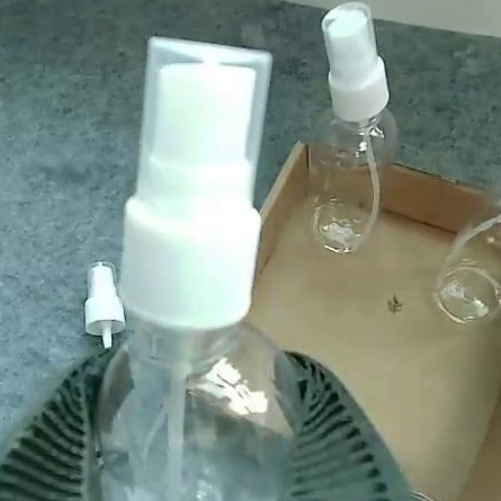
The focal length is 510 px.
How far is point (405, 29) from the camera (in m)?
0.360
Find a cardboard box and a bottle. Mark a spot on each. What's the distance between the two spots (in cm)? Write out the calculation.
Cardboard box: at (455, 394), depth ~ 25.8 cm
Bottle: at (352, 149), depth ~ 22.9 cm
Offset in the image plane ~ 13.2 cm
Depth offset = 25.8 - 22.9 = 2.9 cm
Straight-line distance = sqrt(offset in the image plane**2 + depth offset**2) = sqrt(13.2**2 + 2.9**2) = 13.5 cm
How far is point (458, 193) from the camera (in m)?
0.267
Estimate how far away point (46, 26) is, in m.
0.415
